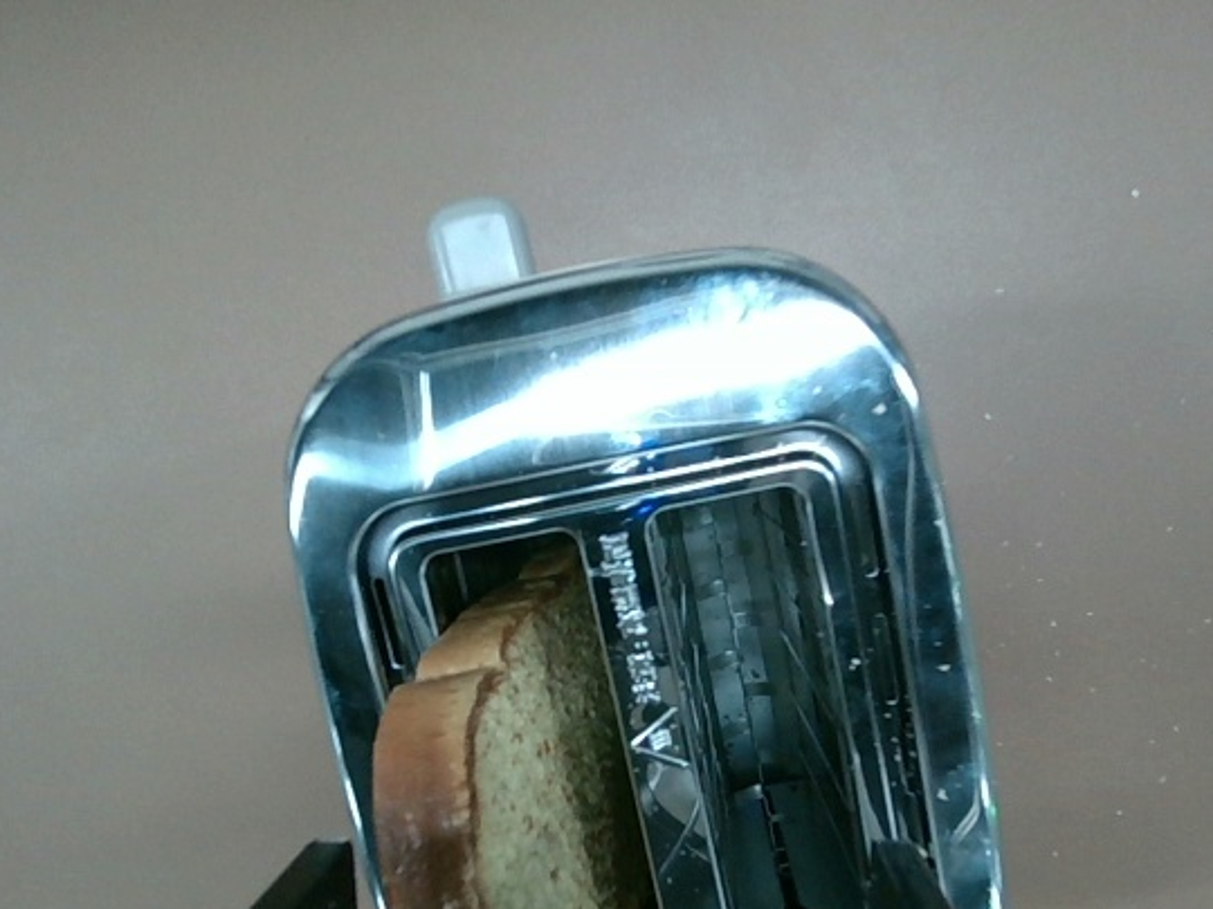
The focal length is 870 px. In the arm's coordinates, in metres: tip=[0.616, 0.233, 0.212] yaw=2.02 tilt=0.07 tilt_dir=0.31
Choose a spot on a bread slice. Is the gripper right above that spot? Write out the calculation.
Bread slice: at (506, 818)
Spot straight below the gripper: (628, 768)
Gap right in the picture ≈ -0.022 m
Gap up in the picture ≈ 0.004 m
Picture right, in the arm's axes = (cos(yaw), sin(yaw)) = (cos(2.02), sin(2.02)) = (-0.434, 0.901)
Picture up, in the arm's axes = (-sin(yaw), cos(yaw)) = (-0.901, -0.434)
Move = gap right × picture right + gap up × picture up = -0.022 × (-0.434, 0.901) + 0.004 × (-0.901, -0.434) = (0.006, -0.022) m
Target = tip + move = (0.616, 0.233) + (0.006, -0.022) = (0.622, 0.211) m
Distance to move = √(0.006² + (-0.022)²) = 0.023 m
Lined up (within 0.02 m)? 0.023 ≥ 0.02, so no
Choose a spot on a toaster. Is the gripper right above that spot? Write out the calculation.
Toaster: at (699, 418)
Spot straight below the gripper: (628, 768)
Gap right in the picture ≈ 0.018 m
Gap up in the picture ≈ 0.081 m
Picture right, in the arm's axes = (cos(yaw), sin(yaw)) = (cos(2.02), sin(2.02)) = (-0.434, 0.901)
Picture up, in the arm's axes = (-sin(yaw), cos(yaw)) = (-0.901, -0.434)
Move = gap right × picture right + gap up × picture up = 0.018 × (-0.434, 0.901) + 0.081 × (-0.901, -0.434) = (-0.081, -0.019) m
Target = tip + move = (0.616, 0.233) + (-0.081, -0.019) = (0.535, 0.214) m
Distance to move = √((-0.081)² + (-0.019)²) = 0.083 m
Lined up (within 0.02 m)? 0.083 ≥ 0.02, so no
